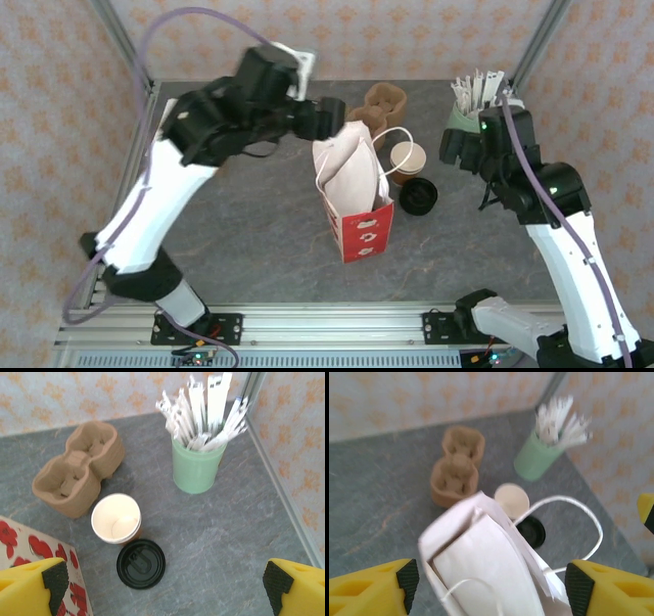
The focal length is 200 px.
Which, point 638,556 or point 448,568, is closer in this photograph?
point 448,568

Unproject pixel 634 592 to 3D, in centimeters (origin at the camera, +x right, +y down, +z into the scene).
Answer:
(5.1, 3.5, 7.0)

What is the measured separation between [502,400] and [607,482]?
482 millimetres

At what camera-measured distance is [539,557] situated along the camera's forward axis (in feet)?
0.846

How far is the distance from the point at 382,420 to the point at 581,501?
67.6cm

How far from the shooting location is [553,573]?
0.252 meters

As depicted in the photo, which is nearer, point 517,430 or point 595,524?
point 595,524

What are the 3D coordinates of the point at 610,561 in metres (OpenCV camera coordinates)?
(0.365, 0.201, 0.594)

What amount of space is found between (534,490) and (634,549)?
14.64 inches

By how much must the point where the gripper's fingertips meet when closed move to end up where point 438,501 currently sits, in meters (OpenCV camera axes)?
(-0.122, -0.017, 0.383)

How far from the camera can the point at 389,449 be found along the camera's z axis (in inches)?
22.63

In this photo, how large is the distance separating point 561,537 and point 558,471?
0.238m

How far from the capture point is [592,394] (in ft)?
2.168

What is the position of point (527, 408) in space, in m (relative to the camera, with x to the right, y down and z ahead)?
(0.157, -0.351, 0.817)

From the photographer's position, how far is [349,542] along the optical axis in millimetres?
447

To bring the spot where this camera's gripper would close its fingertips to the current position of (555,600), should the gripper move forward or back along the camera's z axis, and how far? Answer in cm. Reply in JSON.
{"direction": "forward", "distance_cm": 17.4}

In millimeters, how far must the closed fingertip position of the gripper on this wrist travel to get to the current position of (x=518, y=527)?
437

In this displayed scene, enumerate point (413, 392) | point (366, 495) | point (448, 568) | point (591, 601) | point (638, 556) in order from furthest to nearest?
point (638, 556)
point (413, 392)
point (366, 495)
point (448, 568)
point (591, 601)

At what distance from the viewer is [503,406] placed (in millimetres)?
772

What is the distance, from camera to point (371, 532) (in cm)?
46.6

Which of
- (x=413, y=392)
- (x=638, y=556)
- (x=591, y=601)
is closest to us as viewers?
(x=591, y=601)

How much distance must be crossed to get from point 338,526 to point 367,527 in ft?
0.193

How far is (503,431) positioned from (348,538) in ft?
1.859

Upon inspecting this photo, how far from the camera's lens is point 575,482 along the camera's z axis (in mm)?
701

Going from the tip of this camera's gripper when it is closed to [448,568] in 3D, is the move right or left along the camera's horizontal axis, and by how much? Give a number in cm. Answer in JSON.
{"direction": "left", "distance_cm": 5.4}

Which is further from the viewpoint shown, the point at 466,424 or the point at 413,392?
the point at 466,424

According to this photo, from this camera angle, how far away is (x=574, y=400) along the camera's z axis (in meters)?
0.724
